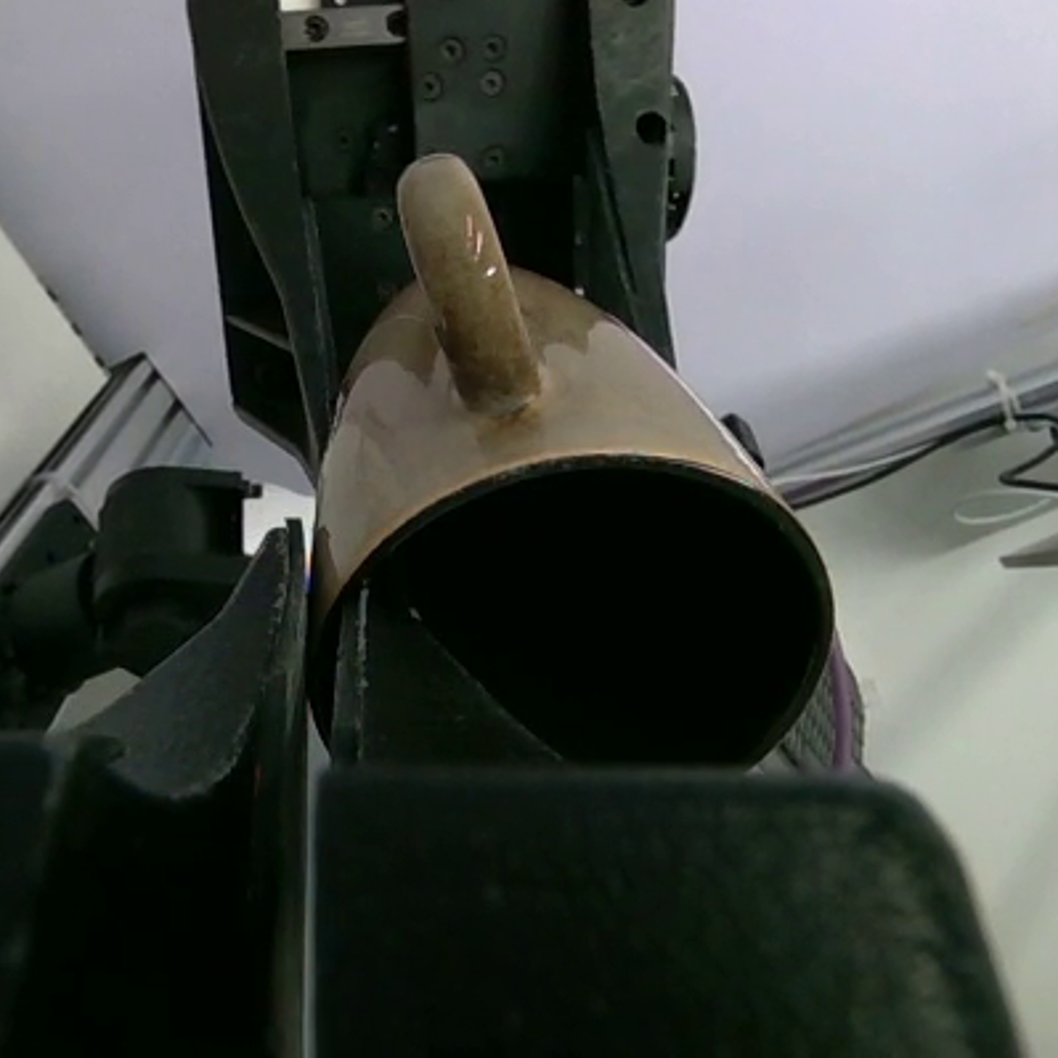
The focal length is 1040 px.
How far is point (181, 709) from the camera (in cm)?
8.4
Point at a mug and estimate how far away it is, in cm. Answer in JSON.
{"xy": [589, 587], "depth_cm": 16.1}
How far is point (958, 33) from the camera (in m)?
0.63
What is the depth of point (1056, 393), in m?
0.70
